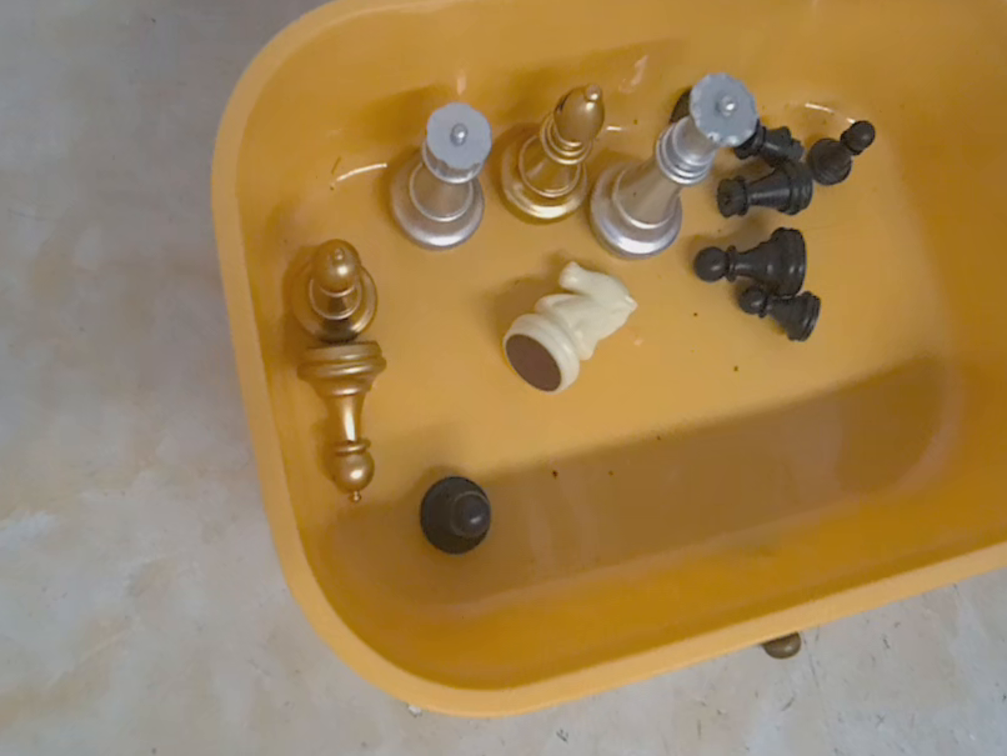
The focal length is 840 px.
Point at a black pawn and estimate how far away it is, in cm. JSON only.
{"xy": [765, 264], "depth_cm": 26.9}
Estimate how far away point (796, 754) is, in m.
0.258
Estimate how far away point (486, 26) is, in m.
0.222
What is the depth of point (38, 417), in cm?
23.5
